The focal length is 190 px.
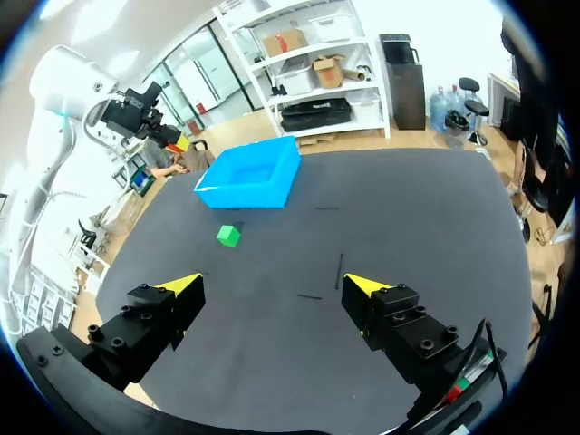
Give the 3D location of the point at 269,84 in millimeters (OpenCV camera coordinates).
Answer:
(-176, -2206, 2822)

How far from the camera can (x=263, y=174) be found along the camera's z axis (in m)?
0.49

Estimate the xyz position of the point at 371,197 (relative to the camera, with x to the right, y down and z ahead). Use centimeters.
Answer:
(16.7, -2.6, 32.3)

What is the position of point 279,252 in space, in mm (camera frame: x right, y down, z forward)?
(0, 70, 324)

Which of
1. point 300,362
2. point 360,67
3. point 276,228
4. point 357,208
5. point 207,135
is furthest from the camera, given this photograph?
point 207,135

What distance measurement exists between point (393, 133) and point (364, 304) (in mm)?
1938

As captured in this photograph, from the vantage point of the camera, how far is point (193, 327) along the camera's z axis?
0.28m

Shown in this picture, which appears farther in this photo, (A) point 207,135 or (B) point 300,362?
(A) point 207,135

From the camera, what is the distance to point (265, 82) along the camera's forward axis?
9.262 feet

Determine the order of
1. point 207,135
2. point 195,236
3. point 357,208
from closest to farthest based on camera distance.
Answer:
point 357,208, point 195,236, point 207,135

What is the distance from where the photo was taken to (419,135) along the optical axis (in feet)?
4.46

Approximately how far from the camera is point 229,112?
141.61 inches

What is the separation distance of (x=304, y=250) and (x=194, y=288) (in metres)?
0.23

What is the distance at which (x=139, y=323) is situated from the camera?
0.05 m

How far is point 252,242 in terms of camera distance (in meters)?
0.36

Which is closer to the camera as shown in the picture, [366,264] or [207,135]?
[366,264]

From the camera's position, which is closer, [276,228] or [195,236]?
[276,228]

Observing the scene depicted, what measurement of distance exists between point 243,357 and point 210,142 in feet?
11.11

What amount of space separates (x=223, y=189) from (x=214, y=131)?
3660 millimetres

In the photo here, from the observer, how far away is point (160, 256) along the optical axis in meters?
0.44

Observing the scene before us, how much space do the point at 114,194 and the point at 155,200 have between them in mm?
3671

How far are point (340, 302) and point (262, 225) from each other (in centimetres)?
21.3

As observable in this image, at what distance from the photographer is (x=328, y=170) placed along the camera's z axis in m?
0.41
